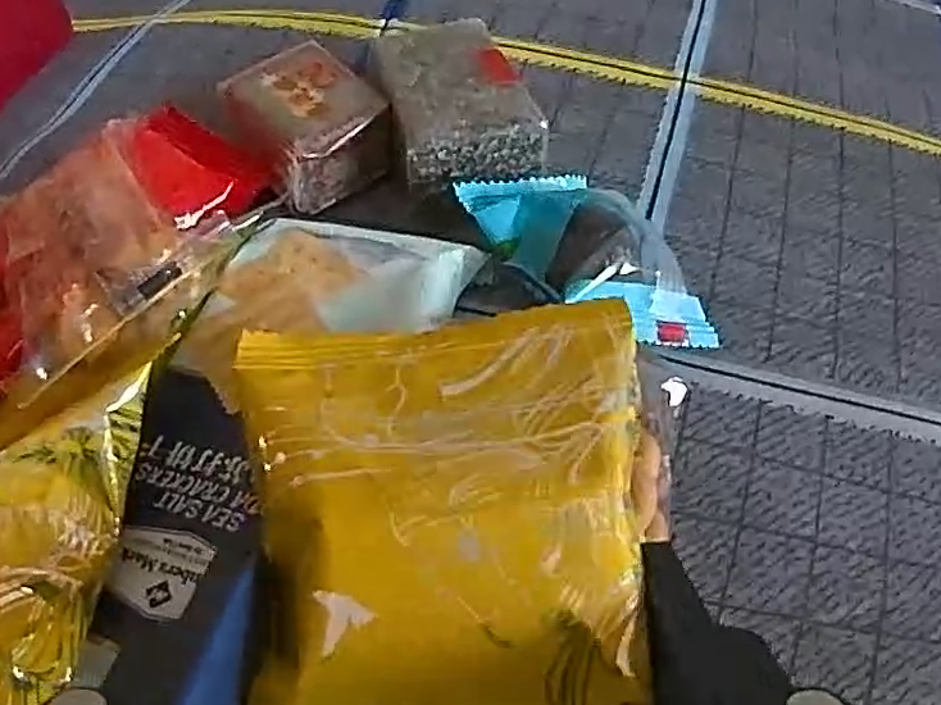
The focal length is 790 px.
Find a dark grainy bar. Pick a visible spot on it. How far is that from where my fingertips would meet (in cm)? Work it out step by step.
Where the fingertips would meet: pixel (449, 562), depth ≈ 12.9 cm
Dark grainy bar: pixel (468, 121), depth ≈ 18.8 cm
Ahead = object depth - fingertip depth = 18.8 - 12.9 = 5.9 cm
Right of the fingertips ≈ 0.5 cm
Down from the fingertips ≈ -9.1 cm
Total distance = √(ahead² + right² + down²) = √(5.9² + 0.5² + (-9.1)²) = 10.9 cm
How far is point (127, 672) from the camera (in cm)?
7.9
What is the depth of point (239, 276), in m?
0.179
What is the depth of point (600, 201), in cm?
17.1
